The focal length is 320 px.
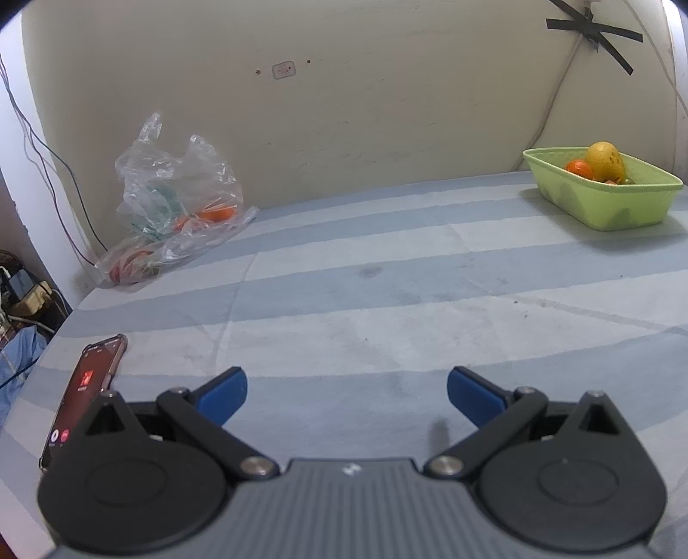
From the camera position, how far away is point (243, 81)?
38.5cm

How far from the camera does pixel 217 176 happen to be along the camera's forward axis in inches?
17.35

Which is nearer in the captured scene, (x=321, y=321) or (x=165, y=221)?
(x=321, y=321)

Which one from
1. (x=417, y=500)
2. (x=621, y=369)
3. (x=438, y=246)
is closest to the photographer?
(x=417, y=500)

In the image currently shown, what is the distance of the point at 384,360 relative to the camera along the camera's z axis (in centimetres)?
19.5

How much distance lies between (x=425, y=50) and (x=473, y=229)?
0.941 feet

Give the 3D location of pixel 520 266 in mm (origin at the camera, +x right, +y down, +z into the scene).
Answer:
(137, -23, 233)

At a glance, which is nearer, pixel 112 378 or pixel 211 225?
pixel 112 378

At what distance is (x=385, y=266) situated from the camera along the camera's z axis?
0.911ft

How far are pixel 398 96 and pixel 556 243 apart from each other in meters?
0.307

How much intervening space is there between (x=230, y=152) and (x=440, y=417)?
48.5cm

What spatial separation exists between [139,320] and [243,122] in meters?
0.327

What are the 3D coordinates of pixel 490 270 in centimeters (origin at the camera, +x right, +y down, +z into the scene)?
(11.1, -2.0, 23.8)

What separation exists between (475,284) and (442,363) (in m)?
0.079

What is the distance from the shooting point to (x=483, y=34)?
0.317m

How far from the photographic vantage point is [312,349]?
0.710 feet

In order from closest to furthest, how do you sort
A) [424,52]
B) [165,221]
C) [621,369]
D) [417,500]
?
[417,500], [621,369], [424,52], [165,221]

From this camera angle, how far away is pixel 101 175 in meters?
0.466

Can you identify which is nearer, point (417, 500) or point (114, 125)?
point (417, 500)

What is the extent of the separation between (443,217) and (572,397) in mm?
243

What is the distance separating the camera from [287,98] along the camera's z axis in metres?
0.403

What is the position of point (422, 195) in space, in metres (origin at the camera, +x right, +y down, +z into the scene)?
(0.096, -0.136, 0.412)

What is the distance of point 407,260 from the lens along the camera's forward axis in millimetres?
278
